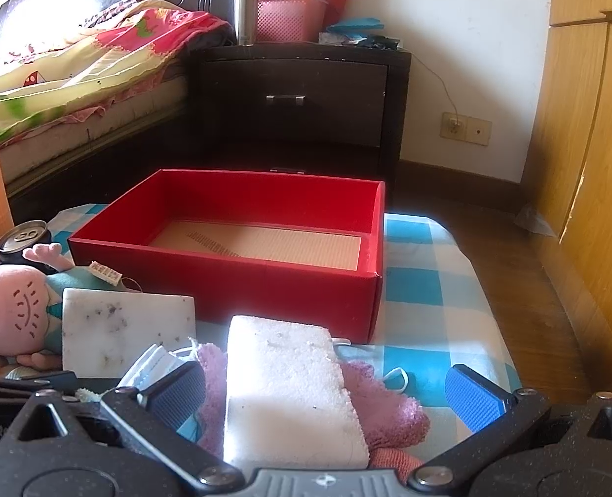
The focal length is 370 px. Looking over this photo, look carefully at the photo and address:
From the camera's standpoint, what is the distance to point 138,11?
2.851ft

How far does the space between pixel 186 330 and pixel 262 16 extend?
0.947 meters

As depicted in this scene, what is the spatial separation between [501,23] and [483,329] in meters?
1.084

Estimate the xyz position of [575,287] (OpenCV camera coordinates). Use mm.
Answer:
(594, 73, 651)

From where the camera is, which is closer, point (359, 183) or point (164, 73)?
point (359, 183)

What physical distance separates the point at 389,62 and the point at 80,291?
0.736 m

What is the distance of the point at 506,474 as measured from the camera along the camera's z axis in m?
0.048

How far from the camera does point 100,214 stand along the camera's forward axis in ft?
1.097

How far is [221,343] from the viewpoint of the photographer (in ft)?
0.928

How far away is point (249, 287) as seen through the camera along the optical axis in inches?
10.98

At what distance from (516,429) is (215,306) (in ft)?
0.876

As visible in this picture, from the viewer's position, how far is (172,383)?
100mm

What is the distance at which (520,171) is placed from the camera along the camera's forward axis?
109.1cm

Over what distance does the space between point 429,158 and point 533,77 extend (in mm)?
470

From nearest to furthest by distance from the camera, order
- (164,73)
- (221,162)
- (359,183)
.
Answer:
(359,183) → (164,73) → (221,162)

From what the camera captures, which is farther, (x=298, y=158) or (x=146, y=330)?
(x=298, y=158)

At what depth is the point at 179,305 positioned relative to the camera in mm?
247

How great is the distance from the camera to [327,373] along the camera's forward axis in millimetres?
150

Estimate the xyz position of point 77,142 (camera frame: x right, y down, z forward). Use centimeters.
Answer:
(-40.8, -19.7, 54.6)

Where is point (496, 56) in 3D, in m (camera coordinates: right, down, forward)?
(0.586, -0.626, 0.939)

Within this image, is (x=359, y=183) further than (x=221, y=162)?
No

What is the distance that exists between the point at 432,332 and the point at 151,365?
231mm

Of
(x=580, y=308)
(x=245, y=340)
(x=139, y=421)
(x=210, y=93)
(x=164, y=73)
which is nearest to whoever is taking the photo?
(x=139, y=421)
